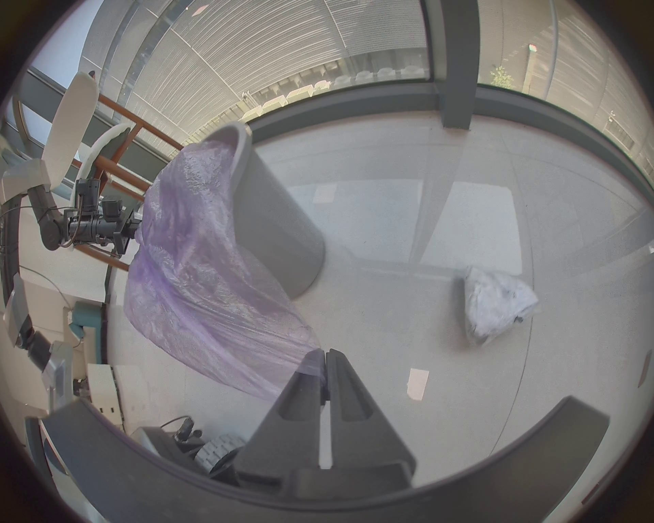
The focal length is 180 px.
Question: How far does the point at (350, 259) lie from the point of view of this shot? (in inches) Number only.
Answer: 12.7

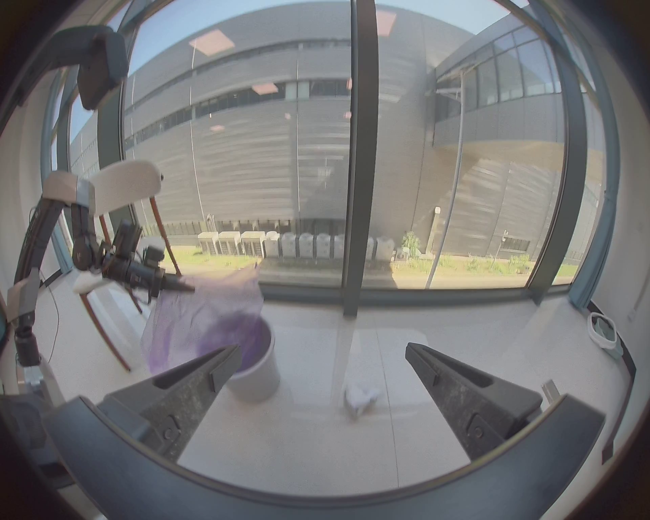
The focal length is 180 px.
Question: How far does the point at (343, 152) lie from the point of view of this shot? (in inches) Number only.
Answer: 25.3

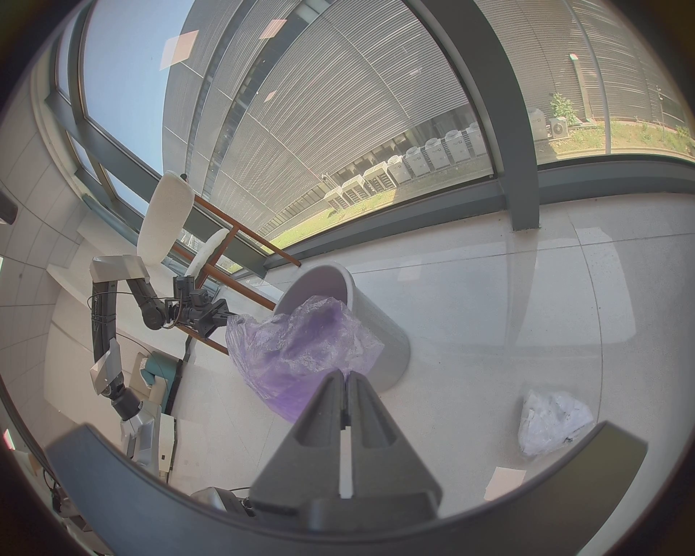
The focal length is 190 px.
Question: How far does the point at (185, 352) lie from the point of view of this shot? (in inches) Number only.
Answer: 95.1

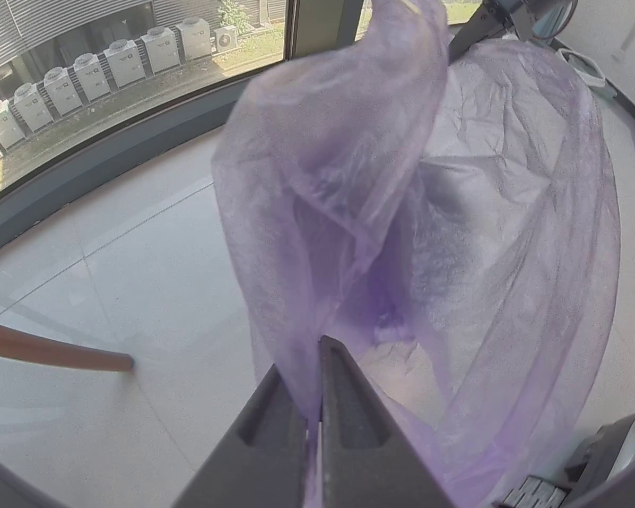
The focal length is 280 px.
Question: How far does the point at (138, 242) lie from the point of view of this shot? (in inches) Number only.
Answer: 17.0

